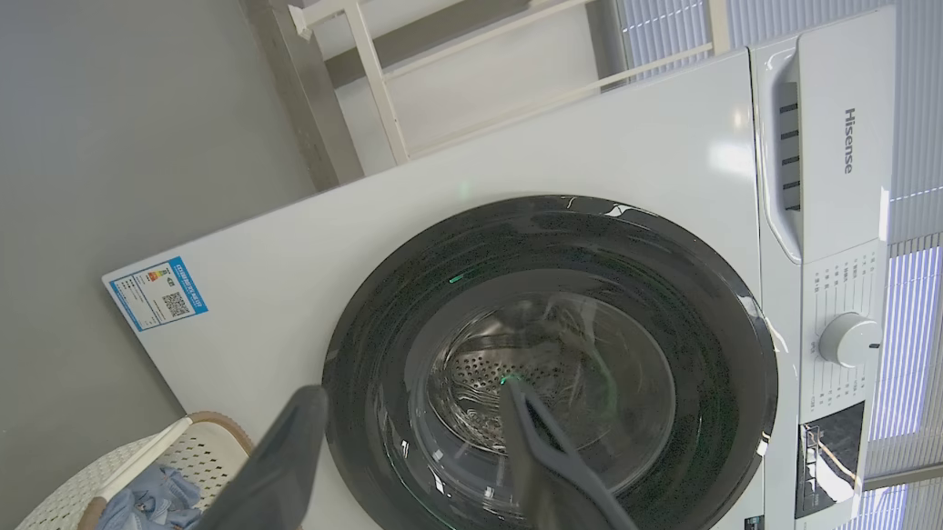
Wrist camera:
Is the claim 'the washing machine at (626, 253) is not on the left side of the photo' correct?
Yes
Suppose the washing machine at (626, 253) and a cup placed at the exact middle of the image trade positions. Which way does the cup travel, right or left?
Right
